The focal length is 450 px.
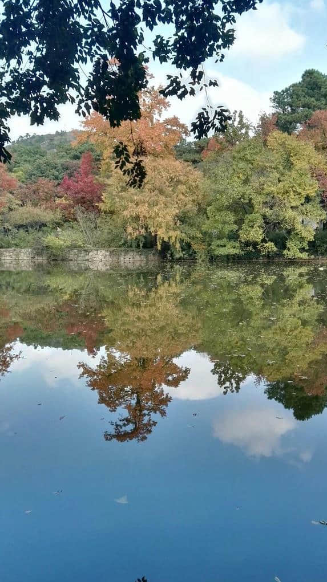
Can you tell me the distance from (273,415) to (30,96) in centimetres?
397

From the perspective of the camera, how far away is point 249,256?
75.7 feet

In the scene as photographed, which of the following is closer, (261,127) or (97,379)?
(97,379)

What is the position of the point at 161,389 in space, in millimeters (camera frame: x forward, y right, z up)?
(4978, -26, -1107)

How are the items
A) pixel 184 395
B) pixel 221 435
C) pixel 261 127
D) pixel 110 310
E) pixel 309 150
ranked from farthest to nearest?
1. pixel 261 127
2. pixel 309 150
3. pixel 110 310
4. pixel 184 395
5. pixel 221 435

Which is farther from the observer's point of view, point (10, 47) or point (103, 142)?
point (103, 142)

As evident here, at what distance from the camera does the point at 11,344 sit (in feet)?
23.9

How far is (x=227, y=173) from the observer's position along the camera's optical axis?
20.2 metres

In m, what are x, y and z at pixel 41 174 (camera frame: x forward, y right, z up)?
(38.18, -10.45, 9.95)

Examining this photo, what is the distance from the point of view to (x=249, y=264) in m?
20.9

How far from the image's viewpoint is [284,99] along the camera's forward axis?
31.9 metres

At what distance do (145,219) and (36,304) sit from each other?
436 inches

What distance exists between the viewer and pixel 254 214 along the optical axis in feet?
65.2

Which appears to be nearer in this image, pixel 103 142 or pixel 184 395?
pixel 184 395

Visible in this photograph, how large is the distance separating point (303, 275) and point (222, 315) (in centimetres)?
771

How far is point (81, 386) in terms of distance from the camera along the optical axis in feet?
17.2

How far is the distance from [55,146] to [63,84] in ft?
186

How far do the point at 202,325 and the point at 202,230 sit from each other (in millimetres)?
14701

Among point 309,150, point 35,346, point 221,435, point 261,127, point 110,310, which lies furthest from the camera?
point 261,127

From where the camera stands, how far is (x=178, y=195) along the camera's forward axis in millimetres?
21039

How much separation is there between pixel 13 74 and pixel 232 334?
15.9 feet

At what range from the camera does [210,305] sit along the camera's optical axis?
9888mm

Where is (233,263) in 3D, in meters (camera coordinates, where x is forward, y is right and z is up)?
(21.72, 3.38, 1.36)
